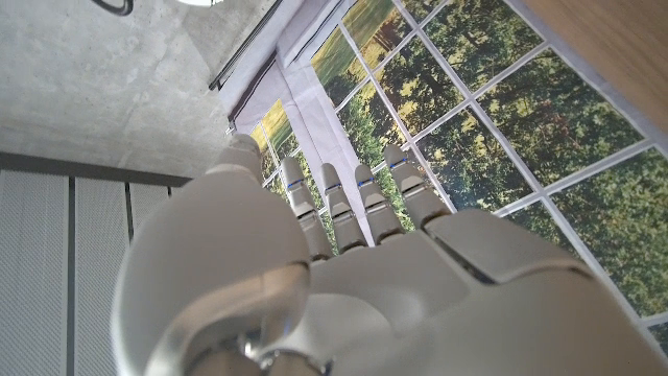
Which is the far one, the spot at pixel (537, 76) or the spot at pixel (71, 294)? Answer in a sentence.
The spot at pixel (71, 294) is further.
Tell me the distance between the spot at pixel (74, 309) and the spot at pixel (152, 177). Round it. Answer in a sentence.
That's roughly 64 centimetres.
Please tell me whether the spot at pixel (74, 309) or the spot at pixel (119, 225) is farther from the camera. Tell me briefly.
The spot at pixel (119, 225), I'd say.
I'd like the distance from the camera to the spot at pixel (152, 177). Round it. Answer in a sentence.
Its depth is about 130 centimetres.
